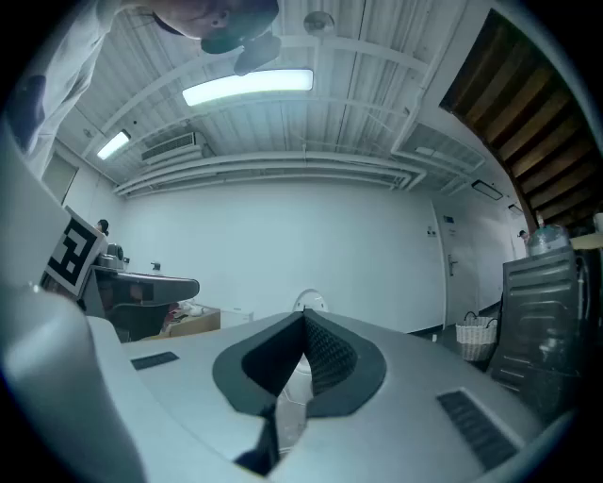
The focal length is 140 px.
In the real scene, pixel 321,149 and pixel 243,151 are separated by 1.2 meters, point to point.
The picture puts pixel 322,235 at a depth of 1.7 meters.
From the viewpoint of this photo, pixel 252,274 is 1.6 meters away.
